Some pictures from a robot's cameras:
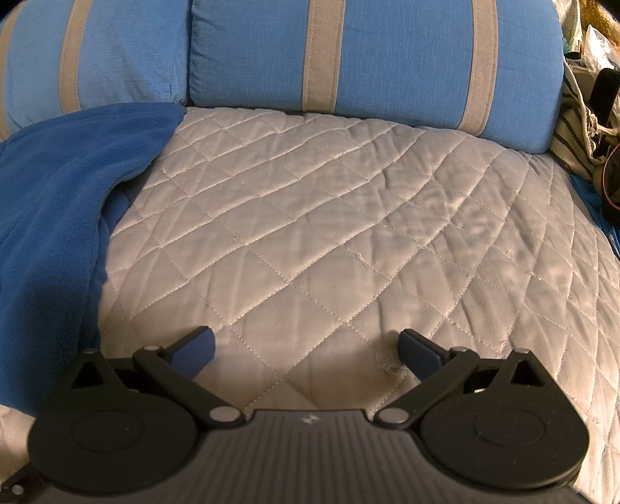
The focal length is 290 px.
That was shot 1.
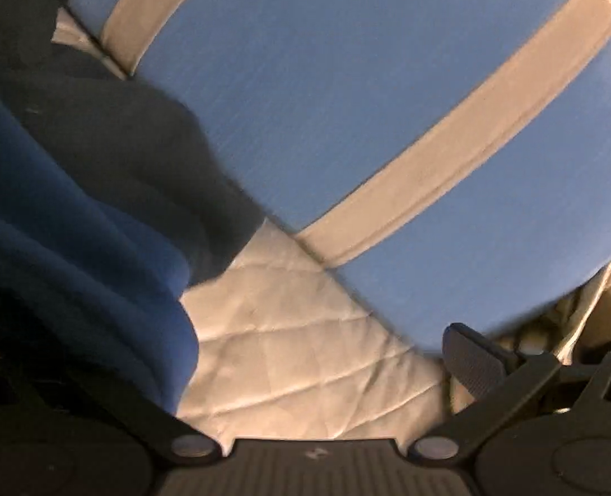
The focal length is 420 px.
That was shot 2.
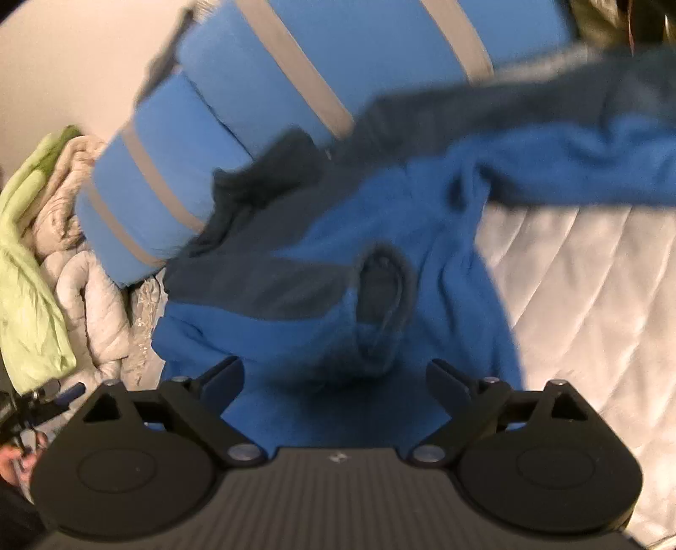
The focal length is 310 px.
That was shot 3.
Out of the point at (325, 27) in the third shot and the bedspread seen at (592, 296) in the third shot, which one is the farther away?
The point at (325, 27) in the third shot is the more distant one.

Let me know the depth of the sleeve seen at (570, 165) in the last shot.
18.9 centimetres.

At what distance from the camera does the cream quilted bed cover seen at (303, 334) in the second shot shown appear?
Around 29.0 centimetres.

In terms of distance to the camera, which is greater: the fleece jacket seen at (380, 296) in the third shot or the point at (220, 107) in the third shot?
The point at (220, 107) in the third shot, I'd say.

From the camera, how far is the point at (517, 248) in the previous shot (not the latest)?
I'd say 29.6 centimetres.

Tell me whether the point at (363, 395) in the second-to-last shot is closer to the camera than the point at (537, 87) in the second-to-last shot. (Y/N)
N

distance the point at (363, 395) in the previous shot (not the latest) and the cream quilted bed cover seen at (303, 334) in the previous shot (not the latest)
I'd say 7.5 centimetres.

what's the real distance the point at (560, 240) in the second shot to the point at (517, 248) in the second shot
Approximately 3.9 centimetres.

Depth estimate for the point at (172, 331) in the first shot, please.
I'd say 15.5 centimetres.

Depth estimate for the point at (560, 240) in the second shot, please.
It's 28.8 centimetres away.

